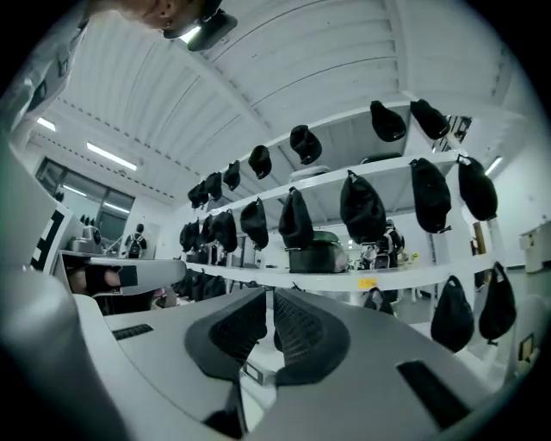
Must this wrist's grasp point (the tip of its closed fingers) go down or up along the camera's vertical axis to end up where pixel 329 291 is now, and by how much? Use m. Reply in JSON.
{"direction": "down", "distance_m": 0.179}

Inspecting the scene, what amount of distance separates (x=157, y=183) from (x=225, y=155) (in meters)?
2.38

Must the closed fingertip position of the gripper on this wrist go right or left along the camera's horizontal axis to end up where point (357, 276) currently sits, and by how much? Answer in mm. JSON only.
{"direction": "right", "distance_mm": 276}

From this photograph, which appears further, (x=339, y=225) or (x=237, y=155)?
(x=237, y=155)

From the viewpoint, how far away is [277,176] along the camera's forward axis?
1141mm

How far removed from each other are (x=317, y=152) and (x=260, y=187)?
83.8cm

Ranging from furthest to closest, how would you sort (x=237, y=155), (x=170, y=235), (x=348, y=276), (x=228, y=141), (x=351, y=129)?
(x=170, y=235) → (x=237, y=155) → (x=228, y=141) → (x=351, y=129) → (x=348, y=276)

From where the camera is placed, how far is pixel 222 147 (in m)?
1.94

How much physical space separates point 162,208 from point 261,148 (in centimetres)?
398.6

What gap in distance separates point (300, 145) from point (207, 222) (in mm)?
781

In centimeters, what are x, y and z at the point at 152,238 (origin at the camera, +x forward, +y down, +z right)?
(271.2, 36.7, -313.8)

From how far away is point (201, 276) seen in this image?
754mm

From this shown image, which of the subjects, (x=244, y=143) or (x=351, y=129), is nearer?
(x=351, y=129)

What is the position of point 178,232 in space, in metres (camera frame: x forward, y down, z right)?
(3.440, 0.265, -2.815)

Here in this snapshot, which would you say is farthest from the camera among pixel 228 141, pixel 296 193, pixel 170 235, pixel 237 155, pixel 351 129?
pixel 170 235

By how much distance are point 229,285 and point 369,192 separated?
0.86 m

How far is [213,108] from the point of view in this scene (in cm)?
128.7

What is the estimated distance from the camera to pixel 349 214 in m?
0.37

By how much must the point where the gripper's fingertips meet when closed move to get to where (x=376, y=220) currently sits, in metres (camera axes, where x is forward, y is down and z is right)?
(0.211, -0.065, 0.310)

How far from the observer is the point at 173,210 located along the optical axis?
11.382 feet

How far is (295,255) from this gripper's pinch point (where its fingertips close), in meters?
0.62

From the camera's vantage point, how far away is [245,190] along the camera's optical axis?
1.40 m

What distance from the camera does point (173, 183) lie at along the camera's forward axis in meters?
2.79

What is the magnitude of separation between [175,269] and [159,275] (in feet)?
0.06

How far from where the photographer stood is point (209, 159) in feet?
7.16

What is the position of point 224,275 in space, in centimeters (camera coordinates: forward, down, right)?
(66.9, 28.2, -26.3)
